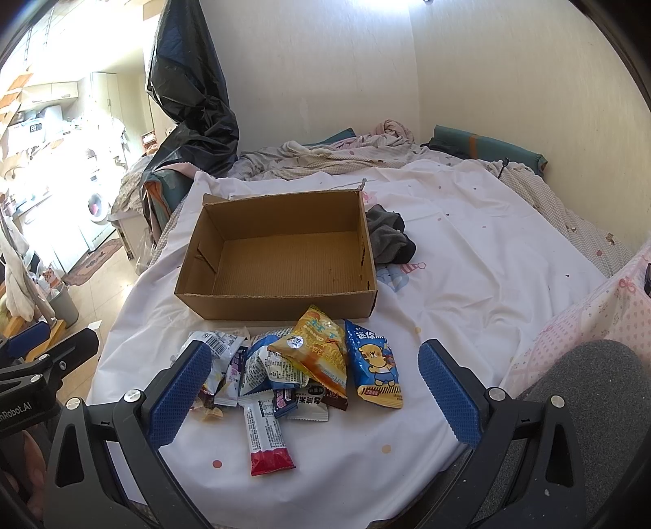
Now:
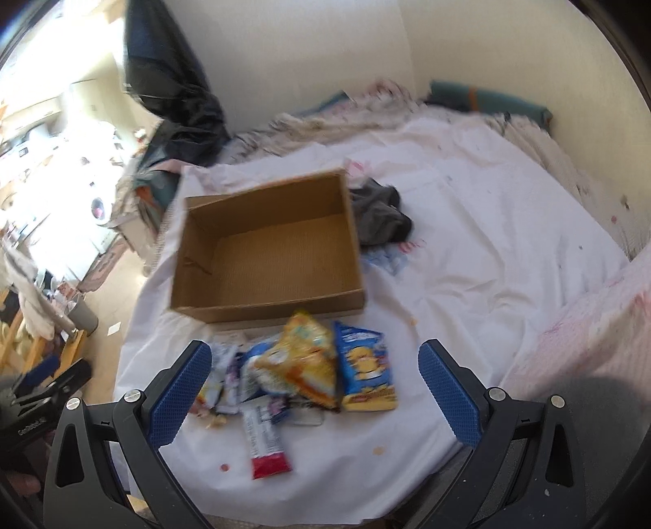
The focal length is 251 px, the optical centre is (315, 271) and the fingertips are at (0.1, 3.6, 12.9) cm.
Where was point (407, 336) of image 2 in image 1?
[411, 342]
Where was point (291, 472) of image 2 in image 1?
[294, 469]
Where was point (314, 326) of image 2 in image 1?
[327, 322]
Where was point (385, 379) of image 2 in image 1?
[393, 376]
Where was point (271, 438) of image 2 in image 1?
[274, 432]
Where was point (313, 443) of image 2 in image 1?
[318, 439]
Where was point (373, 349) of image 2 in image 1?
[381, 348]
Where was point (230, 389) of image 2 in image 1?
[231, 381]
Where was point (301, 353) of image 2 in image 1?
[317, 341]
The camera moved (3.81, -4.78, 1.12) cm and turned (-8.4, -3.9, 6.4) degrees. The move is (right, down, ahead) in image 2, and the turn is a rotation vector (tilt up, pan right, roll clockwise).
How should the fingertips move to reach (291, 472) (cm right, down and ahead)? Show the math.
Same point in image 1: (294, 469)
Lens distortion: too large to triangulate
Depth ≈ 20.2 cm
Right of the camera ≈ -2.6 cm
Down from the camera ≈ 21.4 cm
Offset = (right, down, depth) - fingertips = (-2.6, 21.4, 20.2) - (0.1, 3.6, 12.9) = (-2.7, 17.8, 7.3) cm
Between the fingers? no
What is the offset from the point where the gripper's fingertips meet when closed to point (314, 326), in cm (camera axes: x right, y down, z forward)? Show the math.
Same point in image 1: (327, 322)
Lens distortion: small
Corrected for the turn = (327, 322) rotated by (8.4, 3.9, -6.4) degrees = (347, 282)
Parallax in y = 282 - 326 = -44 px
Pixels from centre = 282 - 271 = 11 px
Depth = (focal length · move down - pixels from centre · move ahead) / parallax = (251 · (-4.78) - 11 · 1.12) / (-44) = (-1199.78 - 12.32) / (-44) = -1212.1 / (-44) = 27.5 cm
Right of the camera ≈ -0.1 cm
Down from the camera ≈ 6.2 cm
Offset = (right, down, depth) - fingertips = (-0.1, 6.2, 27.5) - (0.1, 3.6, 12.9) = (-0.2, 2.6, 14.6) cm
Between the fingers? no
